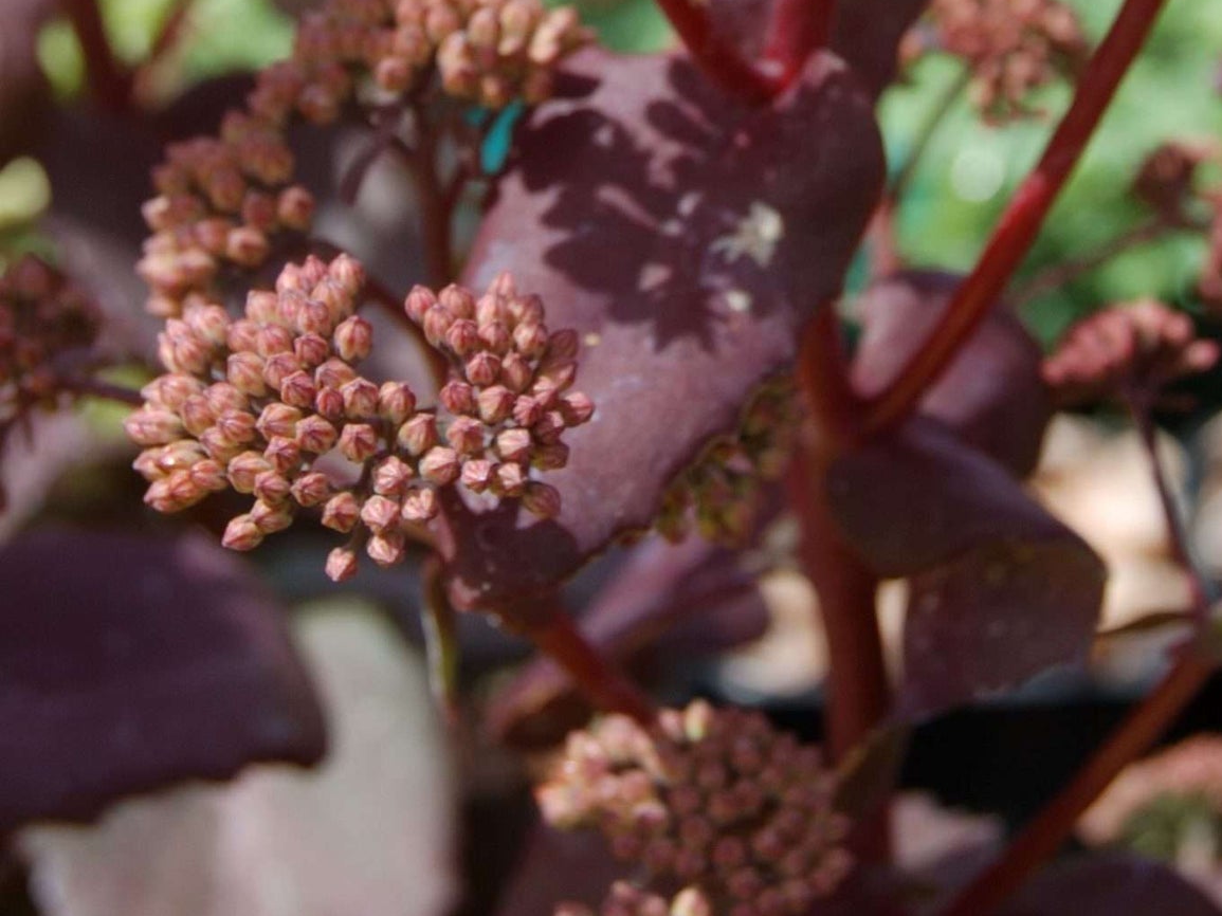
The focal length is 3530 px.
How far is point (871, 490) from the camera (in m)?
0.345
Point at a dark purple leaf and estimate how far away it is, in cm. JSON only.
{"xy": [666, 281], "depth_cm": 32.1}
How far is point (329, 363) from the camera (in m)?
0.306
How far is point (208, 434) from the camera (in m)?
0.304
